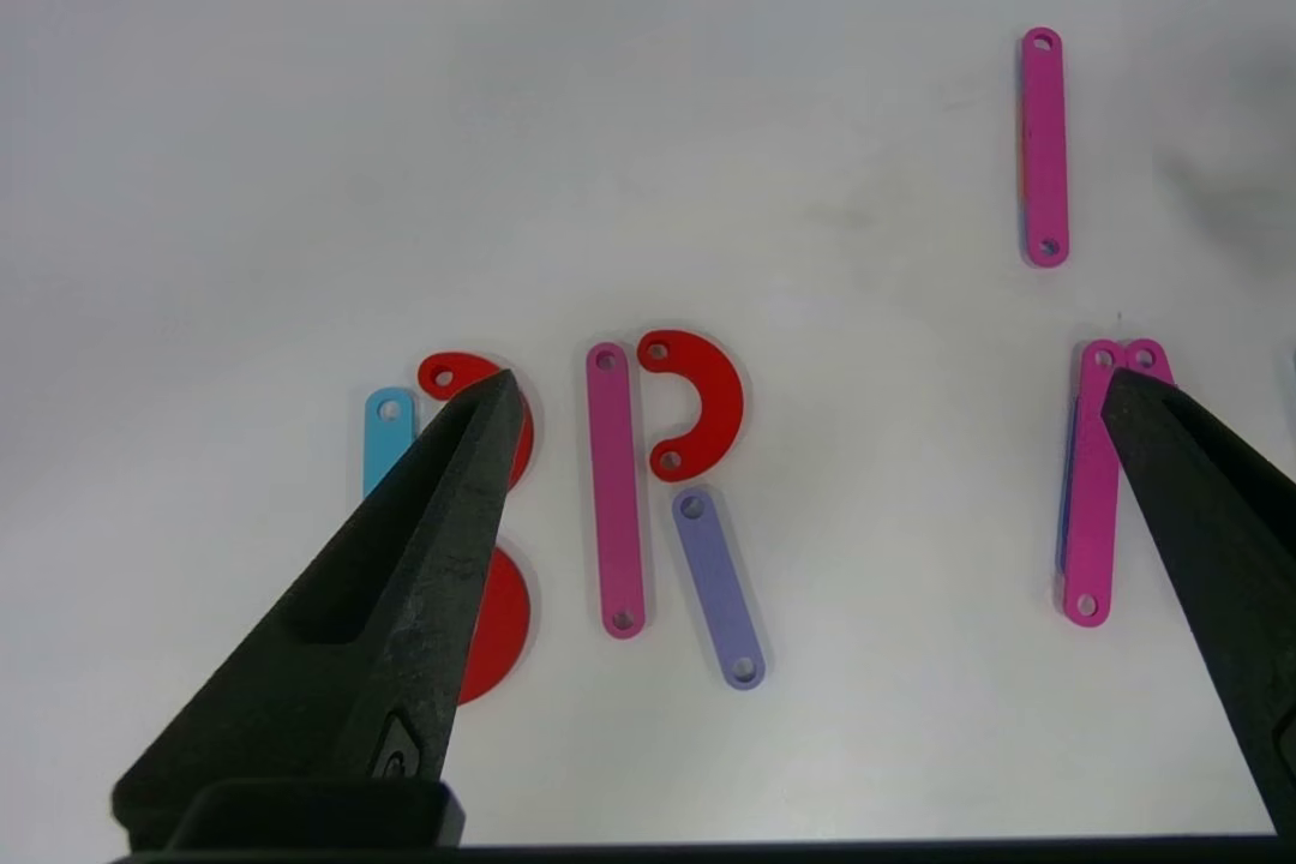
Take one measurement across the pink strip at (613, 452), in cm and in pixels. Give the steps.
True span ≈ 13.0 cm
Opposite edges: (606, 342), (625, 638)
Span in pixels = √((625 - 606)² + (638 - 342)²) = 297 px
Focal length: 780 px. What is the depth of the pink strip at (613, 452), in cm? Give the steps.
Distance = focal length · true span / span in pixels = 780 · 13.0 / 297 = 34.1 cm
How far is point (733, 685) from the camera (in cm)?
32.3
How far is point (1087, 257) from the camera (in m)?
0.380
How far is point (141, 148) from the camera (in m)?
0.367
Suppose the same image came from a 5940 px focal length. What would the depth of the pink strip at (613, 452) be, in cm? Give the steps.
Distance = focal length · true span / span in pixels = 5940 · 13.0 / 297 = 260.0 cm
